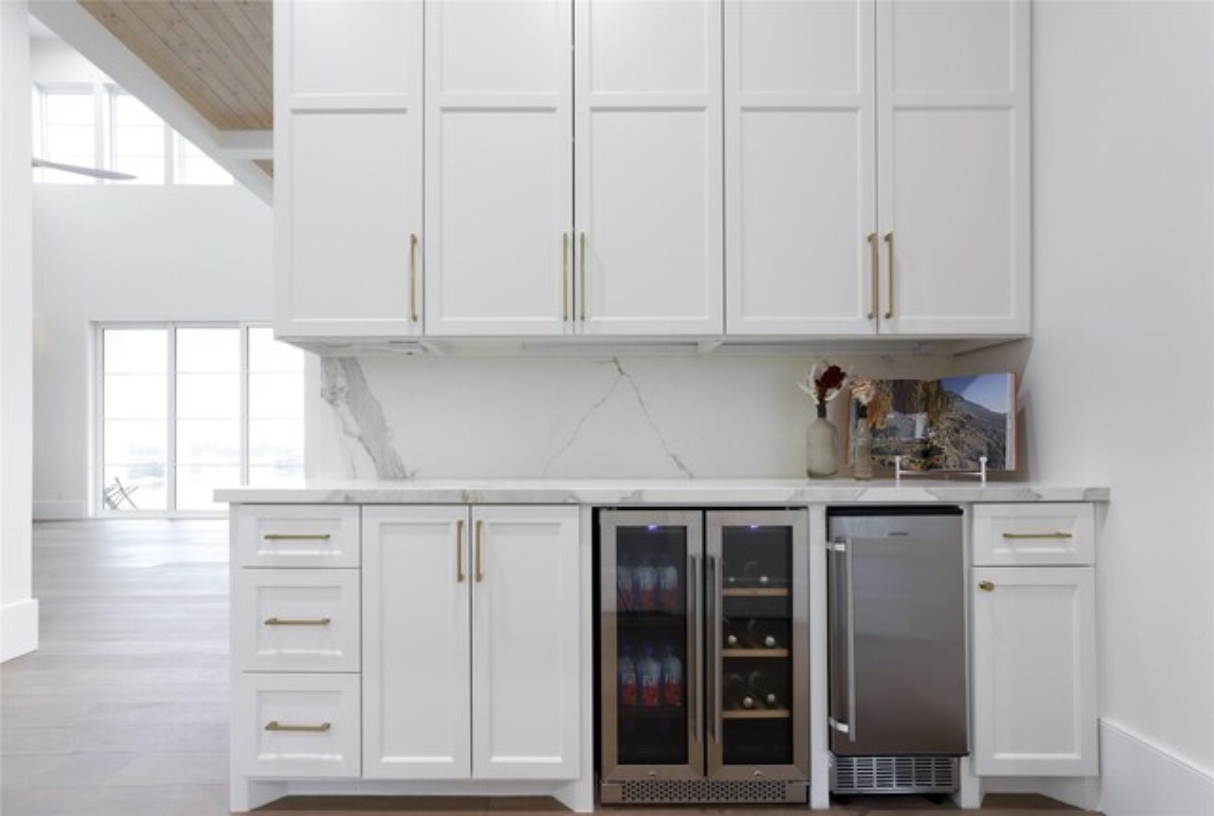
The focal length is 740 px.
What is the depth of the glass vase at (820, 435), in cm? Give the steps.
Endpoints: (821, 402), (821, 478)
Physical span ≈ 25.6 cm
Span in pixels = 478 − 402 = 76 px
Depth = focal length × physical span / span in pixels = 740 × 25.6 / 76 = 249.3 cm
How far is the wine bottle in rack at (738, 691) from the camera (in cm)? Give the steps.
Endpoints: (737, 672), (737, 710)
Physical span ≈ 11.0 cm
Span in pixels = 710 − 672 = 38 px
Depth = focal length × physical span / span in pixels = 740 × 11.0 / 38 = 214.2 cm
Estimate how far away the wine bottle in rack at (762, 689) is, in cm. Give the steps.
Endpoints: (764, 671), (764, 708)
Physical span ≈ 10.8 cm
Span in pixels = 708 − 671 = 37 px
Depth = focal length × physical span / span in pixels = 740 × 10.8 / 37 = 216.0 cm
